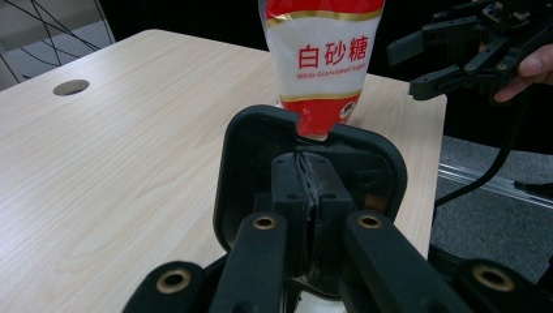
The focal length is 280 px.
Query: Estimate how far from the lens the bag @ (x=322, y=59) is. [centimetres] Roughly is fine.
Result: 26
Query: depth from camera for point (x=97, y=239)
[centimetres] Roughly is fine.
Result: 24
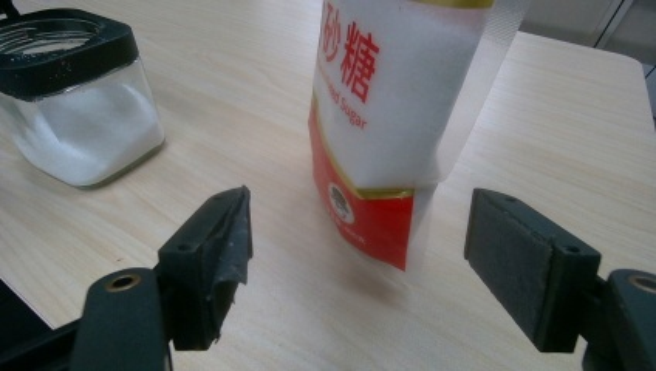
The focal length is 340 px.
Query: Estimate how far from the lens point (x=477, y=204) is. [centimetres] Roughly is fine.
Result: 10
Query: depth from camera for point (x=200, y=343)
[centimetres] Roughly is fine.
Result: 6
